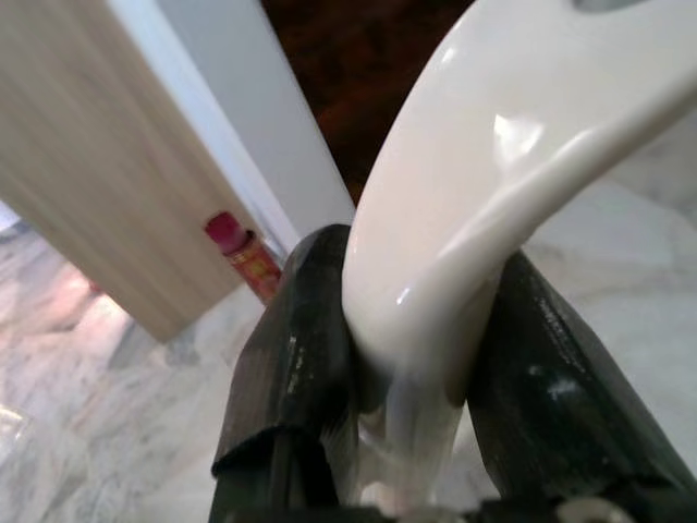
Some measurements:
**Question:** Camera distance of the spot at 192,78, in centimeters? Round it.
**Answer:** Somewhere near 79 cm.

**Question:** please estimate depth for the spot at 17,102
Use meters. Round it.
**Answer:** About 0.91 m from the camera.

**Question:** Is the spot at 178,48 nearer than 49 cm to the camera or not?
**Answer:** No

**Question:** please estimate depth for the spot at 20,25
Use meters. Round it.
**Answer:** Maybe 0.86 m.

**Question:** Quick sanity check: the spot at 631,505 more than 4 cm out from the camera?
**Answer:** Yes

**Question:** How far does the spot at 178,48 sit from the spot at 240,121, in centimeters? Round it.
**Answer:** Roughly 15 cm in a straight line.

